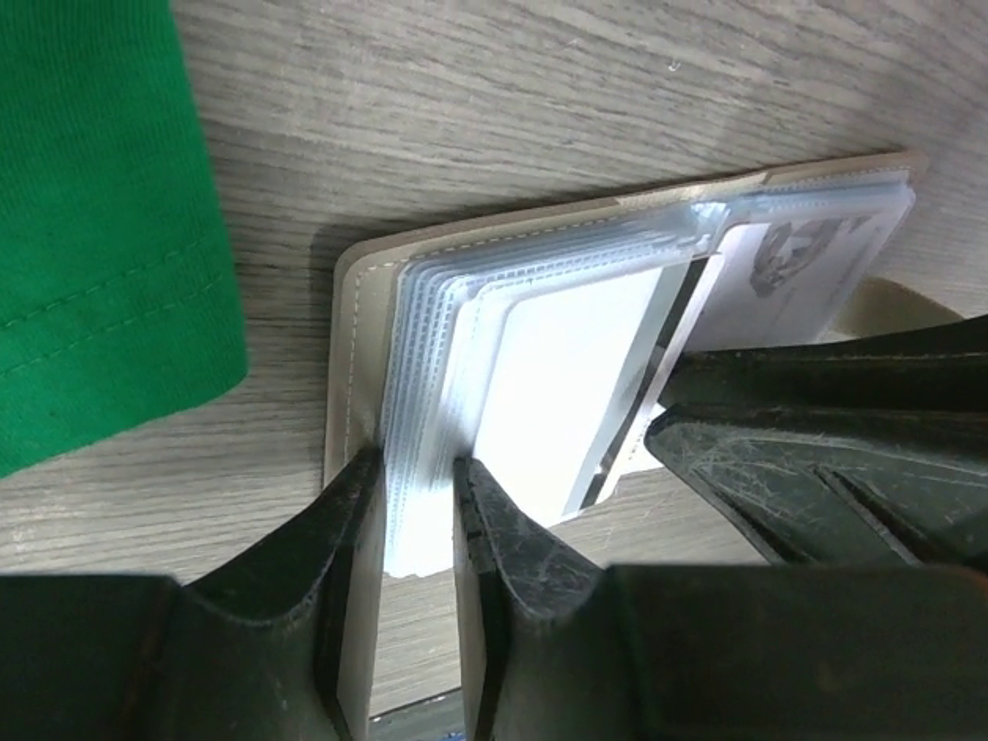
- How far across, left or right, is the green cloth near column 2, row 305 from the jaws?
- Left: 4.9 centimeters.
